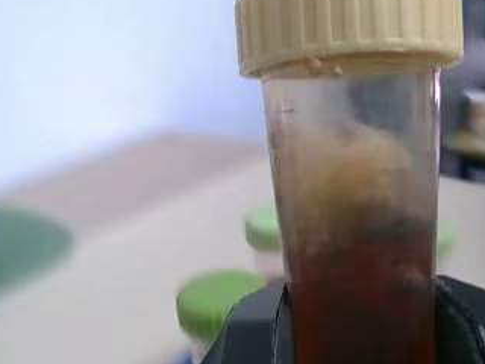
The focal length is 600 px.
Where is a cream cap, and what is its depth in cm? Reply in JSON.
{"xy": [311, 12], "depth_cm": 7.4}
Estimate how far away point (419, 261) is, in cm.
8.5
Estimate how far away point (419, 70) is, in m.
0.081
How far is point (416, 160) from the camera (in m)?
0.082
